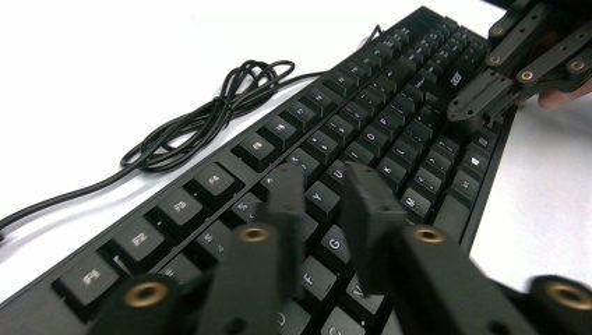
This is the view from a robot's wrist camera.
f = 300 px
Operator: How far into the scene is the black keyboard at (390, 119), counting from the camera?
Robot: 7.5 inches
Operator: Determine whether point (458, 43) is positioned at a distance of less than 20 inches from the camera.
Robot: yes
